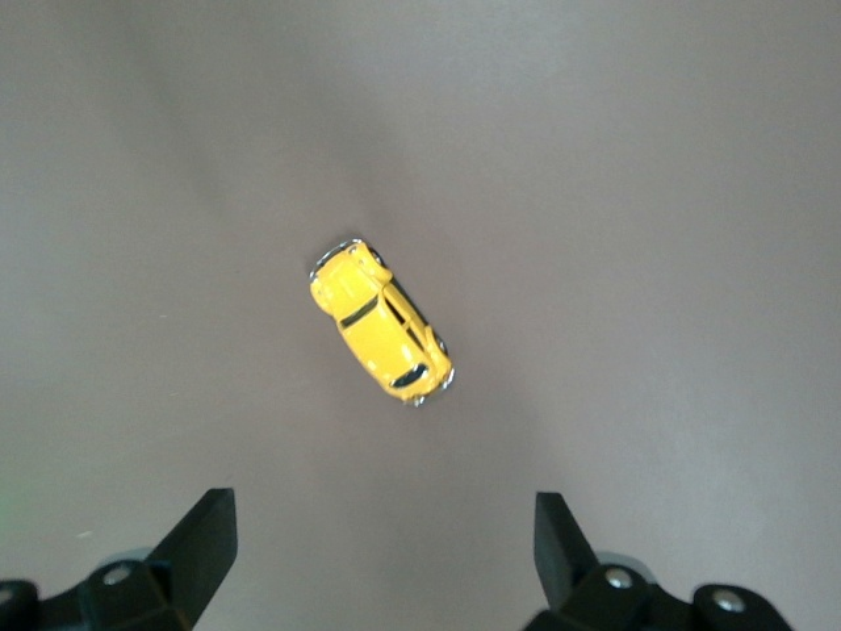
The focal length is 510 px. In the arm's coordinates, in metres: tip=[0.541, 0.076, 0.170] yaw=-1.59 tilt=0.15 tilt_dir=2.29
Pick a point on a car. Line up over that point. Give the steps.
Car: pixel (383, 324)
Going straight down, the gripper lands at: (431, 363)
Offset right in the picture ≈ -0.027 m
Offset up in the picture ≈ 0.025 m
Picture right, in the arm's axes = (cos(yaw), sin(yaw)) = (cos(-1.59), sin(-1.59)) = (-0.019, -1.000)
Picture up, in the arm's axes = (-sin(yaw), cos(yaw)) = (1.000, -0.019)
Move = offset right · picture right + offset up · picture up = -0.027 · (-0.019, -1.000) + 0.025 · (1.000, -0.019) = (0.026, 0.027) m
New position = tip + move = (0.541, 0.076) + (0.026, 0.027) = (0.567, 0.103) m
Distance to move = √(0.026² + 0.027²) = 0.037 m
Lined up already (within 0.02 m)? 0.037 ≥ 0.02, so no
